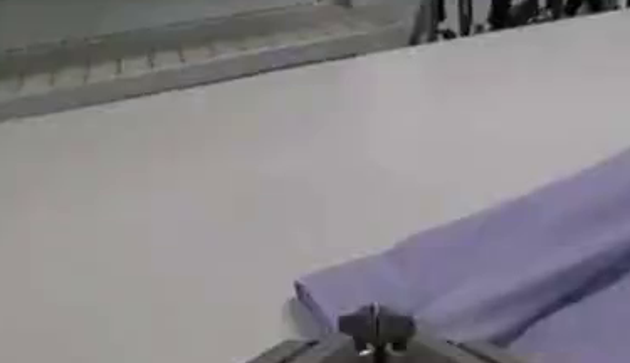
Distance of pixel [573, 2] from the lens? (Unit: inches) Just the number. 57.7
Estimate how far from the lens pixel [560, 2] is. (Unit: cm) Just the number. 133.3
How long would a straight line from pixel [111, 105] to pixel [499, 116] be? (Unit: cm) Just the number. 41.3
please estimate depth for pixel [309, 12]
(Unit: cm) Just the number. 133.9
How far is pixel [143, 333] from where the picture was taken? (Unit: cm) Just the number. 27.0
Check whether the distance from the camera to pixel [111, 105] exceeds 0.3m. yes
